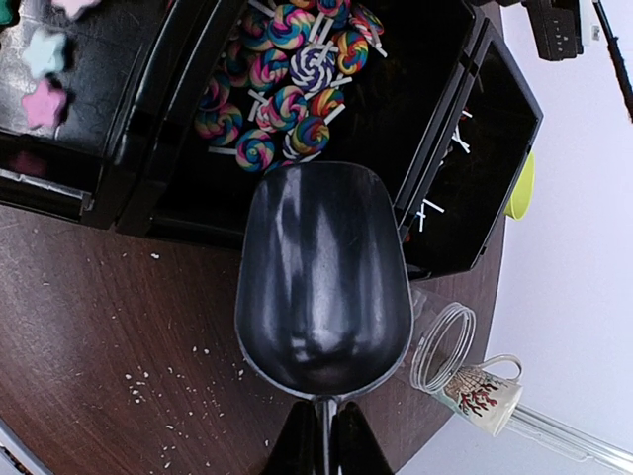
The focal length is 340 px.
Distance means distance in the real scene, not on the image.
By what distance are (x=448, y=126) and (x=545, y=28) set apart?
0.242ft

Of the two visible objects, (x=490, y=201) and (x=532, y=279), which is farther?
(x=532, y=279)

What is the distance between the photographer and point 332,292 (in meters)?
0.112

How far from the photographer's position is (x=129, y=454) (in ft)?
0.639

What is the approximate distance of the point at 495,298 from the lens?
0.613m

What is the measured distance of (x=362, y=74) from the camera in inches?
7.38

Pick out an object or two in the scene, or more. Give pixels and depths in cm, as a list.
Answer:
- dark scoop [321, 277]: 11.4 cm

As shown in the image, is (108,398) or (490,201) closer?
(108,398)

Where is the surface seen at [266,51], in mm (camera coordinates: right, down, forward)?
(-28, -94, 153)

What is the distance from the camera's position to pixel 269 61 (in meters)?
0.156

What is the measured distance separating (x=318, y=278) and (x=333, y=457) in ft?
0.194

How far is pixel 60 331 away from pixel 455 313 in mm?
291

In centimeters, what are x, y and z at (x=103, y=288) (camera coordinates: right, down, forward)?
(-13.0, 3.2, 17.0)

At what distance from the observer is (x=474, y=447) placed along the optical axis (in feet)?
1.997

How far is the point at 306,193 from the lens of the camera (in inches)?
5.11

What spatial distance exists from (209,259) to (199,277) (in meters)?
0.014

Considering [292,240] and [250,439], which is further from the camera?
[250,439]

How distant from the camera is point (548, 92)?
42.2cm
